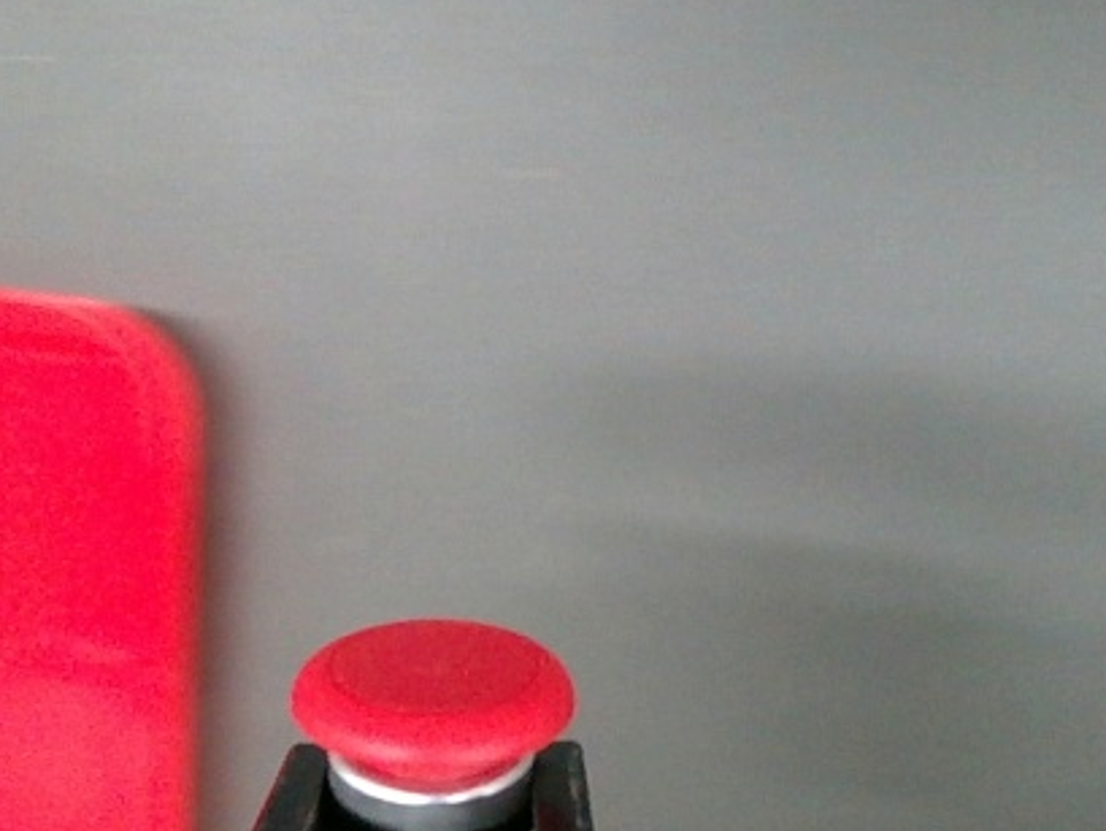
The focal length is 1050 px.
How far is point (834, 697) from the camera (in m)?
0.363
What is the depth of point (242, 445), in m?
0.360
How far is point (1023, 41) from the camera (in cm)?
30.3
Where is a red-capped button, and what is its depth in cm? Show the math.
Location: (431, 705)
Edge pixels: (293, 706), (571, 706)
Apparent span = 571 − 293 = 278 px
Physical span ≈ 3.8 cm
Distance = focal length × physical span ÷ apparent span = 1050 × 3.8 ÷ 278 = 14.4 cm
